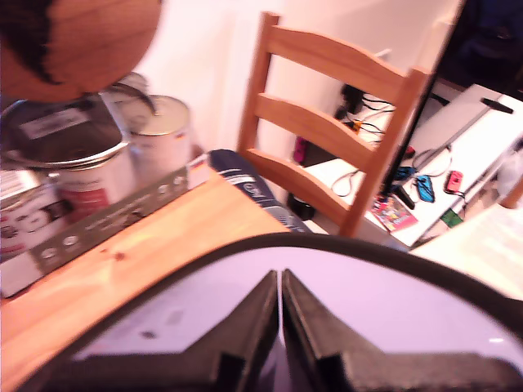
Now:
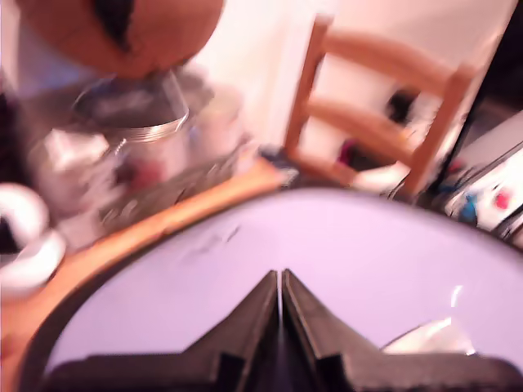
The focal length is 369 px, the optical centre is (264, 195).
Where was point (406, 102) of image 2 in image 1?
[356, 91]
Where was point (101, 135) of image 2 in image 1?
[28, 172]
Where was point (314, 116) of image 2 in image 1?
[266, 120]
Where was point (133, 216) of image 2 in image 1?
[74, 250]
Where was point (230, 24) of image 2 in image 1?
[169, 24]
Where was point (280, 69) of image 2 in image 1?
[228, 68]
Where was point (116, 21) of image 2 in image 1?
[29, 50]
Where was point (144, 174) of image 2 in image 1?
[82, 206]
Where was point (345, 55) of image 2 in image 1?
[294, 55]
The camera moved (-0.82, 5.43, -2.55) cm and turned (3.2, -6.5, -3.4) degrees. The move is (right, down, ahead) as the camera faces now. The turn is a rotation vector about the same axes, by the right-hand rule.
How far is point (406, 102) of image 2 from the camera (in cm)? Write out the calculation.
In image 1: (356, 91)
Lens distortion: small
Corrected for the turn = (356, 91) rotated by (-3.2, 6.5, 3.4) degrees = (406, 117)
Parallax in y = 117 - 102 = 15 px
Pixels from centre = 117 - 195 = -78 px
Depth = (focal length * move down - pixels from centre * move ahead) / parallax = (369 * 5.43 - (-78) * (-2.55)) / 15 = (2003.67 - 198.9) / 15 = 1804.77 / 15 = 120.3 cm
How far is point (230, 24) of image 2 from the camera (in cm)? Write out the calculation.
In image 1: (169, 24)
Lens distortion: small
Corrected for the turn = (169, 24) rotated by (-3.2, 6.5, 3.4) degrees = (223, 48)
Parallax in y = 48 - 24 = 24 px
Pixels from centre = 48 - 195 = -147 px
Depth = (focal length * move down - pixels from centre * move ahead) / parallax = (369 * 5.43 - (-147) * (-2.55)) / 24 = (2003.67 - 374.85) / 24 = 1628.82 / 24 = 67.9 cm
